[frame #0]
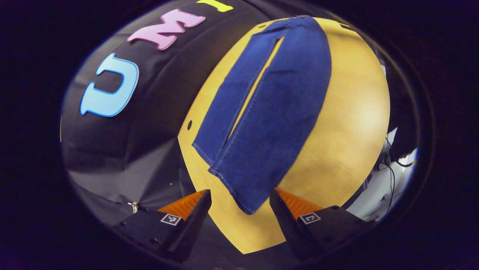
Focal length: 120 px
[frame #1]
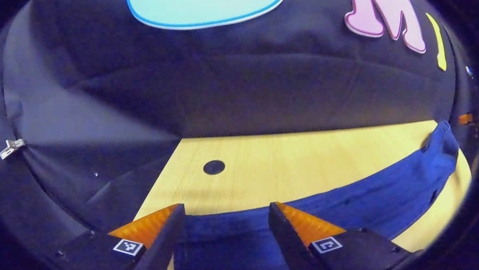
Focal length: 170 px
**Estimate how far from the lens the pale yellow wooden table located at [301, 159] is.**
~41.0 centimetres

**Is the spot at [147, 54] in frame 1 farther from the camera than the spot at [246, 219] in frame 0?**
Yes

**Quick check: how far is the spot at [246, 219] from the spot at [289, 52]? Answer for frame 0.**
~44.9 centimetres

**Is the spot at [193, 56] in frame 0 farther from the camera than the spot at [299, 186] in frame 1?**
Yes

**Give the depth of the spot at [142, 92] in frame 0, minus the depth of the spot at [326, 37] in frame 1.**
10.2 centimetres

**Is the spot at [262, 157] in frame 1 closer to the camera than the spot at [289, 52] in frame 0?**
No

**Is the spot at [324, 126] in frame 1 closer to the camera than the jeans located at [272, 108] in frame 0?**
No

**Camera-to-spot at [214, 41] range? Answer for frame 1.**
~26.4 centimetres

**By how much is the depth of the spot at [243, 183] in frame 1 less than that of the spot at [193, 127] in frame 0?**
12.7 centimetres

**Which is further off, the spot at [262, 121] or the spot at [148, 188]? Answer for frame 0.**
The spot at [148, 188]

